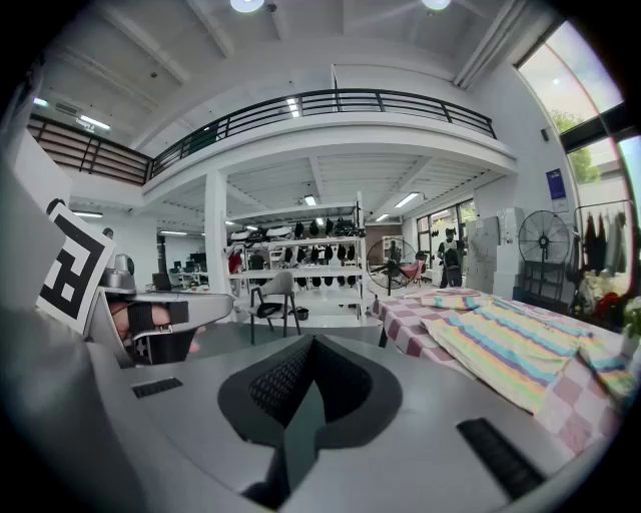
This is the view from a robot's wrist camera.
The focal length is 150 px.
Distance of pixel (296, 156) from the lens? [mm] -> About 1809 mm.
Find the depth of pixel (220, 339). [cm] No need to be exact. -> Pixel (220, 339) sits about 158 cm away.
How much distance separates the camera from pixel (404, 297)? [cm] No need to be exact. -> It's about 73 cm away.
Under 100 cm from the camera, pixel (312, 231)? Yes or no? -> No
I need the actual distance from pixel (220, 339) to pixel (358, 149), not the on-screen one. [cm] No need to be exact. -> Close to 299 cm.
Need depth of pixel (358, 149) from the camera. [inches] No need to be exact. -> Pixel (358, 149) sits about 67 in away.
